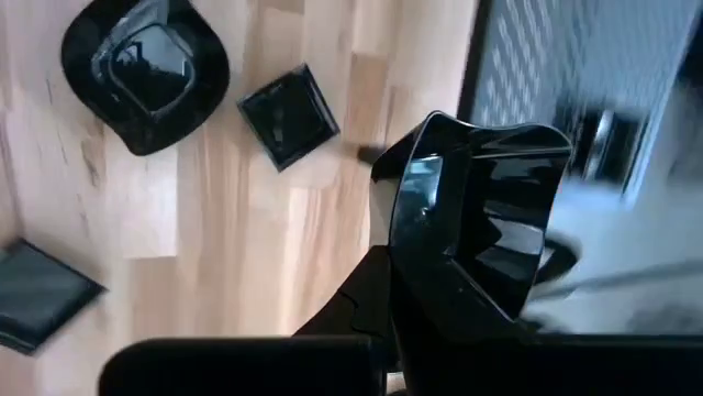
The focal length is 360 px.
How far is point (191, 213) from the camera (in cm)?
27.5
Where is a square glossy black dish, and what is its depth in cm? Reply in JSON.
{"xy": [287, 113], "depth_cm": 28.6}
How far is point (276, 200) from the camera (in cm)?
30.4
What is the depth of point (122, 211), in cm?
25.3
